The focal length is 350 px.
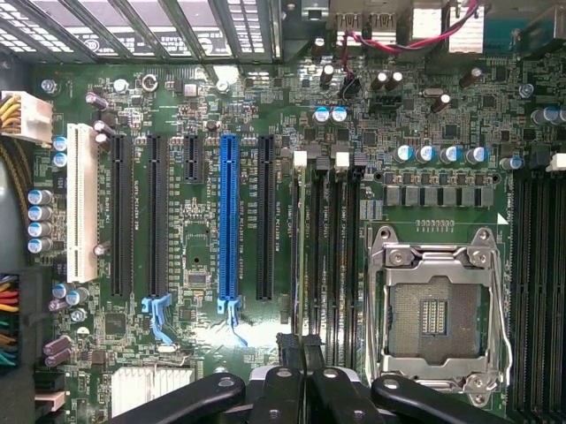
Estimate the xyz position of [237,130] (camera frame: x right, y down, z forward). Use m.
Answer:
(-0.026, -0.049, 0.198)

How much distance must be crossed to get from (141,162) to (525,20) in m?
0.22

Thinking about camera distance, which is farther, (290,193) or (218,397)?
(290,193)

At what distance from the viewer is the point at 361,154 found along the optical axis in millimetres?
179

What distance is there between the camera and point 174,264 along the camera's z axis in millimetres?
200

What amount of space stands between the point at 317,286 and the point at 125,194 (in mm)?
120

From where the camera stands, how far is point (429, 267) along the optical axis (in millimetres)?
190

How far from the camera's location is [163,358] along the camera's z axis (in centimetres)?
20.1

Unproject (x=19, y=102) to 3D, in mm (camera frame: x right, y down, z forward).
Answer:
(-134, -58, 176)

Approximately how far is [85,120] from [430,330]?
0.23 m

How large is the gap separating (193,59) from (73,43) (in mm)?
60

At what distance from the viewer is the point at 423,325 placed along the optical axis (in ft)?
0.64

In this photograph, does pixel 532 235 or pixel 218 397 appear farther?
pixel 532 235

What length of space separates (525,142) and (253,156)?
0.509 ft

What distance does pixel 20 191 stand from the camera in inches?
7.68

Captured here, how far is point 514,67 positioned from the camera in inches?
7.71

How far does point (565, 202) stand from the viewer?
0.19 m

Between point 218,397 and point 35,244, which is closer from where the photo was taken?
point 218,397

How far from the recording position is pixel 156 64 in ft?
0.65

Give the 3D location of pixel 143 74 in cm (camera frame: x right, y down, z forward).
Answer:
(-8.0, -8.1, 19.8)

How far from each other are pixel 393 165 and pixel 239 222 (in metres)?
0.09
